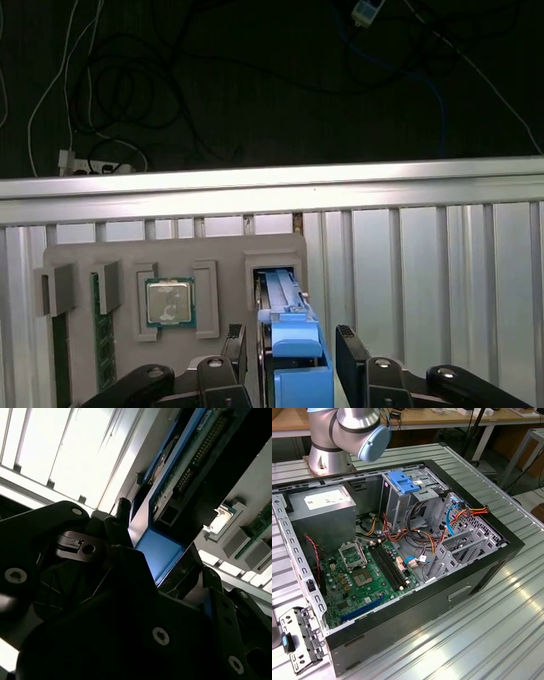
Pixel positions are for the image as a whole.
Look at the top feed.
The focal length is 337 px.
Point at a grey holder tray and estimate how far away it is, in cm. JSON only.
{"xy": [85, 255], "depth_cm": 26.1}
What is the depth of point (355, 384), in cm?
11.3
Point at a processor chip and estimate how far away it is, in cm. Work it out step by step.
Pixel: (170, 303)
Edges: (145, 303), (193, 301)
Size in pixels = √((193 − 145)² + (303 − 301)²) = 48 px
Physical size ≈ 3.6 cm
Depth = focal length × physical size / size in pixels = 337 × 3.6 / 48 = 25.3 cm
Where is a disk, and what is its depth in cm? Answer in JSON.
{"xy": [281, 293], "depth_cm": 17.9}
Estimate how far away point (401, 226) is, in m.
0.276
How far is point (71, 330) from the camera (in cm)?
26.2
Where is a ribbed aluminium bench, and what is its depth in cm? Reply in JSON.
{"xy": [425, 280], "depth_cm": 27.7}
